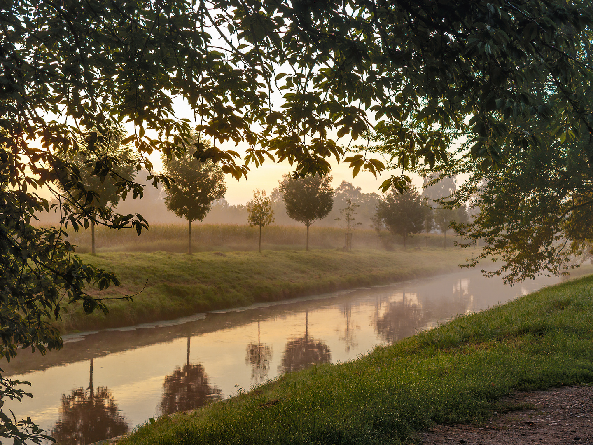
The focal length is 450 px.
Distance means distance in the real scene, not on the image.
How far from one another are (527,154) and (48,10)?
55.8 ft

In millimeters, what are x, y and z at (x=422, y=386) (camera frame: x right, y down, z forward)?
(1696, 2215, 6153)

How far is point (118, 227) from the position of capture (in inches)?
172

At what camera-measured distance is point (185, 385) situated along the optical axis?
34.6 feet

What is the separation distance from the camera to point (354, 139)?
5.15 metres

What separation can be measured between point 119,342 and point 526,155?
53.3ft

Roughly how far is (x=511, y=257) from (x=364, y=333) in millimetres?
9529

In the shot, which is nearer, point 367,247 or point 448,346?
point 448,346

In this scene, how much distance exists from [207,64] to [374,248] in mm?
52849

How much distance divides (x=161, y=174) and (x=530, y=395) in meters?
5.66

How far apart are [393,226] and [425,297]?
2739cm

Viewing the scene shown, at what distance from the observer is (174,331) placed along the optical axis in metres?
16.2

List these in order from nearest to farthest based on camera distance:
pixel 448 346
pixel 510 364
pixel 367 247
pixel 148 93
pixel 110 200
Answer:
pixel 148 93 < pixel 510 364 < pixel 448 346 < pixel 110 200 < pixel 367 247

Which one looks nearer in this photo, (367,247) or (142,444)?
(142,444)

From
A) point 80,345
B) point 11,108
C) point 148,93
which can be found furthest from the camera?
point 80,345

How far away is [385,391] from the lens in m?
6.02

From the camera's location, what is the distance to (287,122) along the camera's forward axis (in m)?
5.76

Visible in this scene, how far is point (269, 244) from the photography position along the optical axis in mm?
43023

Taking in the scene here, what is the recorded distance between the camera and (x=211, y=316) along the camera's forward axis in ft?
62.6

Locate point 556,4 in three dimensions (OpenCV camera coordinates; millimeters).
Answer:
(2512, -2107, 4438)

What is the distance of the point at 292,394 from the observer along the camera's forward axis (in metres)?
7.39

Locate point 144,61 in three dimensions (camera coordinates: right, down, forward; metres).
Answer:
(-1.79, -1.89, 5.30)

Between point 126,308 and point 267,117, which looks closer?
point 267,117
